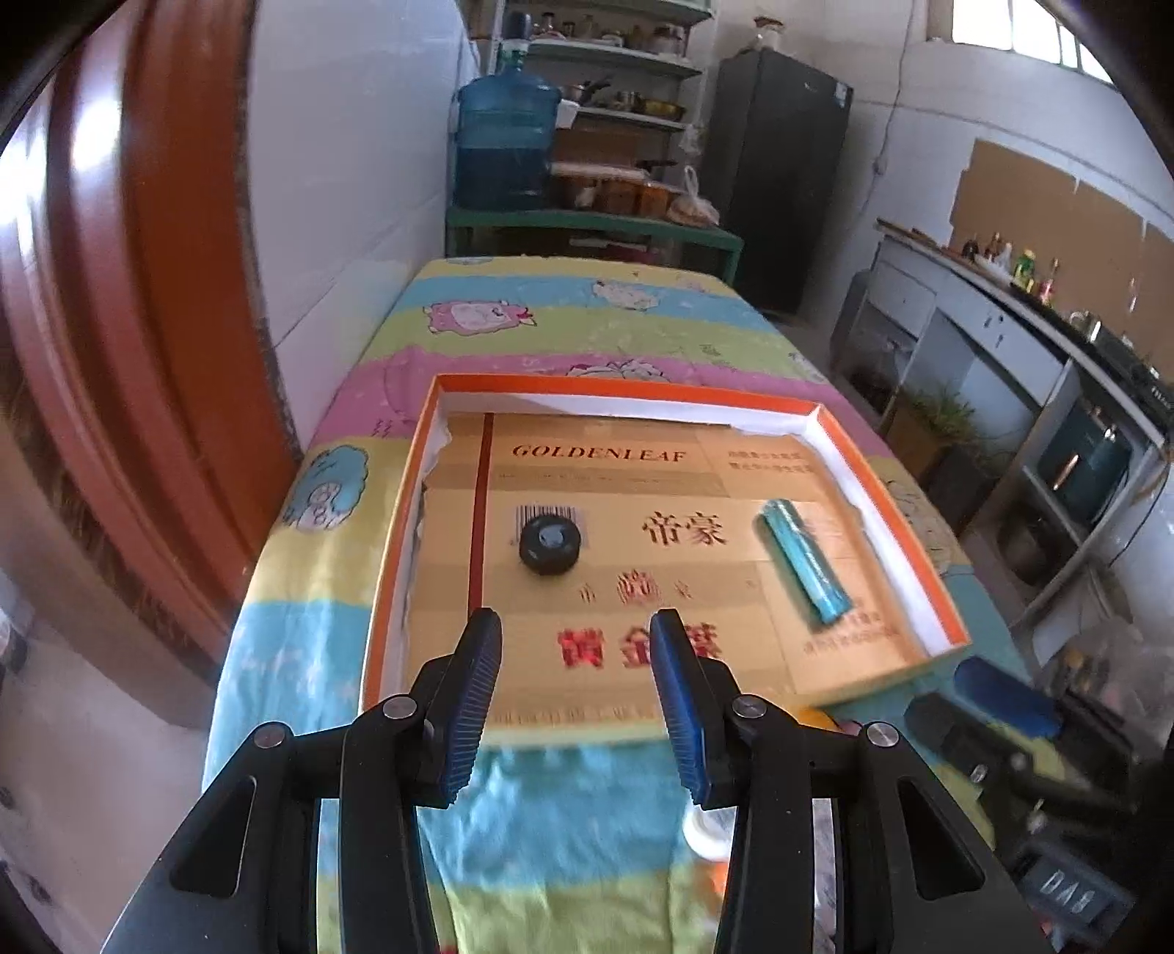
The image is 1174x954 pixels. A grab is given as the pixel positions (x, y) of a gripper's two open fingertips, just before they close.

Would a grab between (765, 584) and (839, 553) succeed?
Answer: Yes

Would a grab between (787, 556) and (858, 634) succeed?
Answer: No

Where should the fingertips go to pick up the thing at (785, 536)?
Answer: [[775, 571], [827, 553]]

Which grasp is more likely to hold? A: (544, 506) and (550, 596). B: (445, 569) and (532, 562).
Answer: A

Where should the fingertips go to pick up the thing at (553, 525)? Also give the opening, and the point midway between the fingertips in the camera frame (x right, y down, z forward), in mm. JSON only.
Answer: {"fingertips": [[499, 540], [600, 555]], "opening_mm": 51, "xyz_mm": [-15, 22, 225]}

